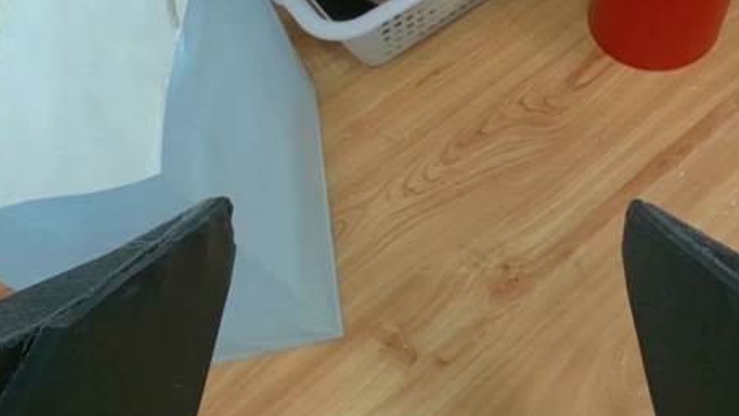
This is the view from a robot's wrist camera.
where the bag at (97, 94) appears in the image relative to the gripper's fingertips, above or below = above
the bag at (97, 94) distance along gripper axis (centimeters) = 22.8
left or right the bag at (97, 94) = left
